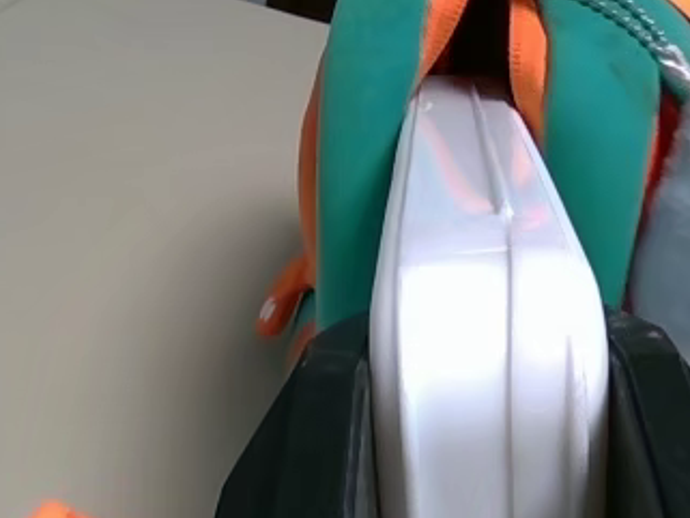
Prompt: distance camera the spot at pixel column 415, row 190
Response: roughly 0.133 m

Prompt: distance camera the spot at pixel column 476, row 304
Response: roughly 0.105 m

Prompt: distance camera the spot at pixel column 594, row 205
Response: roughly 0.186 m

